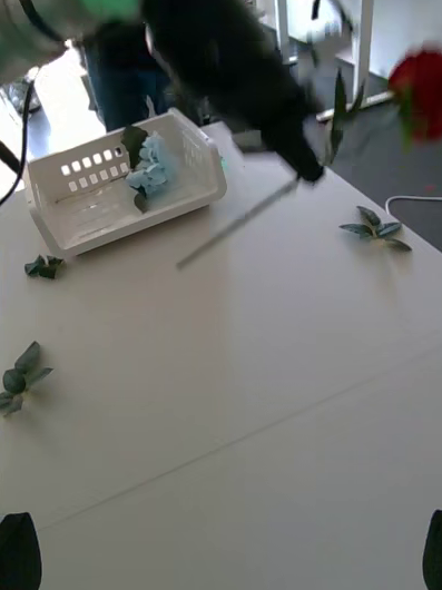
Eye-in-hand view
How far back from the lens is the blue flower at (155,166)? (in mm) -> 922 millimetres.
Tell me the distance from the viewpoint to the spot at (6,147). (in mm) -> 1295 millimetres.
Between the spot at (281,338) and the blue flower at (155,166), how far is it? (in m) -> 0.494 metres.
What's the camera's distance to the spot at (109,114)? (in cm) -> 142.3 centimetres.
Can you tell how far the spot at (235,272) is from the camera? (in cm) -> 75.5 centimetres.
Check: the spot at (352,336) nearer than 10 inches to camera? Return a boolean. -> False
